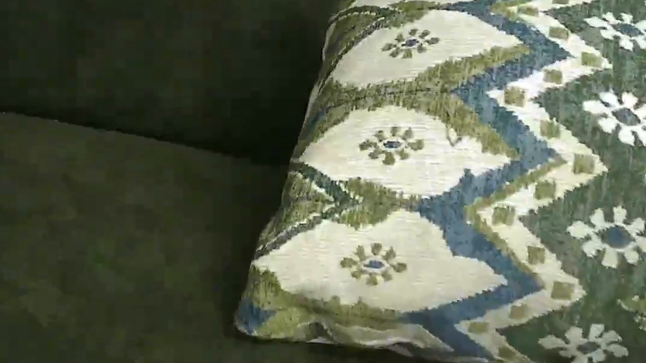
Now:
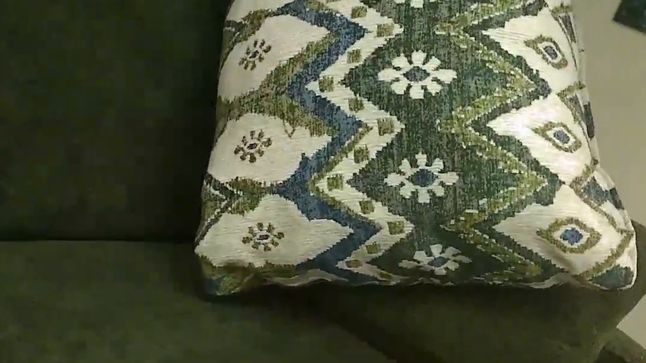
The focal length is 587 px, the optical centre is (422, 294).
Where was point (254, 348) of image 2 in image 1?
hidden
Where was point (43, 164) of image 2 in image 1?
[119, 52]
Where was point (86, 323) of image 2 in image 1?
[138, 218]
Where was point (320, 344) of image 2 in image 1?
hidden
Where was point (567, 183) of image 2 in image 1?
moved
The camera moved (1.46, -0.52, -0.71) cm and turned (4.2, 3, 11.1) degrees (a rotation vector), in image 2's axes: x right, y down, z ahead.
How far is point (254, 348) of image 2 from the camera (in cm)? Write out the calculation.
Same point in image 1: hidden, so can't triangulate
Depth by eye ≈ 55.4 cm
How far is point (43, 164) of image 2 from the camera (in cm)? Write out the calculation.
Same point in image 1: (119, 52)
Lens distortion: too large to triangulate
Depth by eye ≈ 57.7 cm
